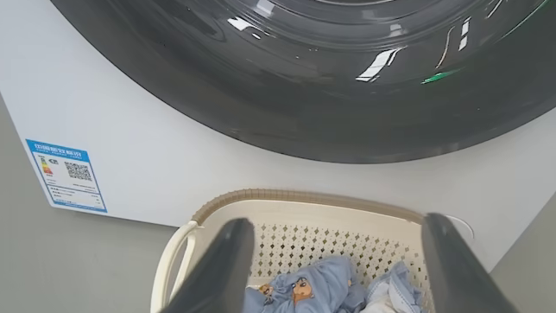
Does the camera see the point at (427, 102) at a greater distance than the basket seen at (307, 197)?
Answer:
No.
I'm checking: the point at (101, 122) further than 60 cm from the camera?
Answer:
No.
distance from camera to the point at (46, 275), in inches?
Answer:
Roughly 20.6 in.
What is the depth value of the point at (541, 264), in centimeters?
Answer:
Roughly 58.2 cm.
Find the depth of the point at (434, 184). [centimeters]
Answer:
Roughly 44.0 cm.
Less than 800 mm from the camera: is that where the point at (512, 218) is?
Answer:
Yes.
